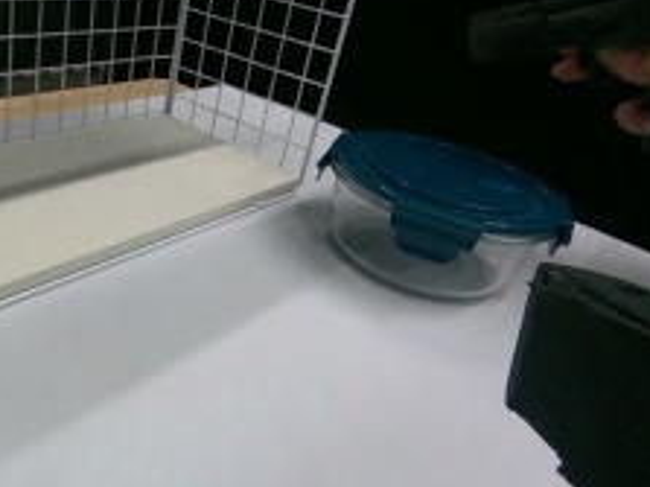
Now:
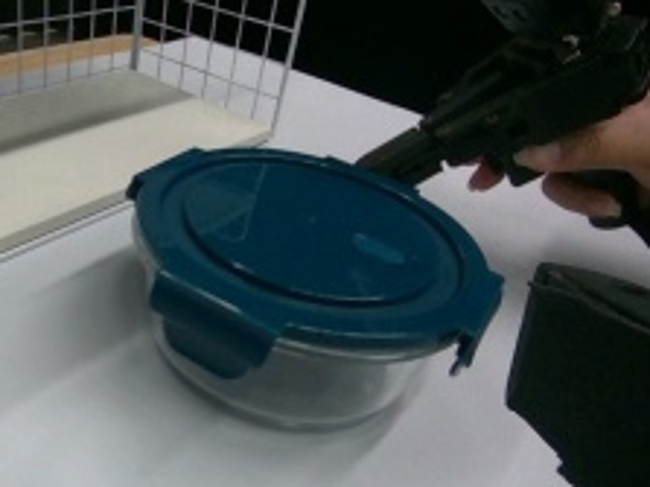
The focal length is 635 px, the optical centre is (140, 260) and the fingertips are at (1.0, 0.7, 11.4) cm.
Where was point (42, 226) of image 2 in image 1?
[79, 260]
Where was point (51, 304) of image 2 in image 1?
[87, 336]
